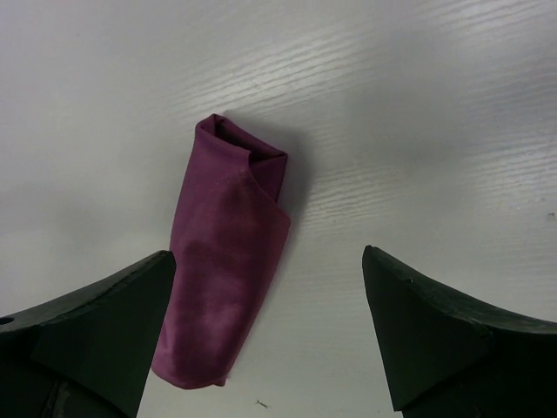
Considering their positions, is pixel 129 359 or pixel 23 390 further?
pixel 129 359

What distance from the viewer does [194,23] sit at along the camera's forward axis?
0.680ft

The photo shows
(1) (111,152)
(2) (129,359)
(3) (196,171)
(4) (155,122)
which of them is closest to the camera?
(2) (129,359)

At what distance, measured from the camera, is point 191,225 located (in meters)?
0.230

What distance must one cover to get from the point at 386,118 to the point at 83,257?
0.312 m

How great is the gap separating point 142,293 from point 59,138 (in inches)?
9.38

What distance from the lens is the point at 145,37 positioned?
0.222 metres

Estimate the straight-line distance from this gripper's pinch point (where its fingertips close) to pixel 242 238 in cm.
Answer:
7.0

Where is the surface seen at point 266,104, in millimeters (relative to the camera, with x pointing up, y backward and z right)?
(66, -212, -8)

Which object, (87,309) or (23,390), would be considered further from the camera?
(87,309)

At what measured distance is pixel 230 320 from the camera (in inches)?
10.64

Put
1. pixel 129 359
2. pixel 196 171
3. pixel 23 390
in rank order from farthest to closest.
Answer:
pixel 196 171
pixel 129 359
pixel 23 390

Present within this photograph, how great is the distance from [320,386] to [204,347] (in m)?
0.105

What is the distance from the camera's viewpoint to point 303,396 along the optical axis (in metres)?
0.309

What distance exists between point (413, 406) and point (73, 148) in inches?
11.93

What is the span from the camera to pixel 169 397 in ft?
1.270

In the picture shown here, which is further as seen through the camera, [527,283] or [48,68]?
[48,68]

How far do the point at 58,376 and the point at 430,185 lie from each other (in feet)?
0.622

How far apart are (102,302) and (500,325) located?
9.3 cm

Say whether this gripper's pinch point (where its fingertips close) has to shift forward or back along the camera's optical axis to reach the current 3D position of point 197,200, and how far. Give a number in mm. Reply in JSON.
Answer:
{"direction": "forward", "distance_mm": 72}

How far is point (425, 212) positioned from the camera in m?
0.205

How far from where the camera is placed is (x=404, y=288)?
101 millimetres

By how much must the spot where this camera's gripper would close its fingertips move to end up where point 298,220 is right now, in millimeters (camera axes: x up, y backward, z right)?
(13, -88, 18)

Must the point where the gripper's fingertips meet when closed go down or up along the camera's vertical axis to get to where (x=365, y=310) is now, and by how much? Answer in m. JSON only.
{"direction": "down", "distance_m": 0.052}

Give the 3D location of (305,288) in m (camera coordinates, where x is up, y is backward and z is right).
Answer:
(-0.058, -0.259, 0.019)

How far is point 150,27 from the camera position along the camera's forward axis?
0.716 ft

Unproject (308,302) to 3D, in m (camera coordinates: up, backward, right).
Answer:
(-0.069, -0.263, 0.022)
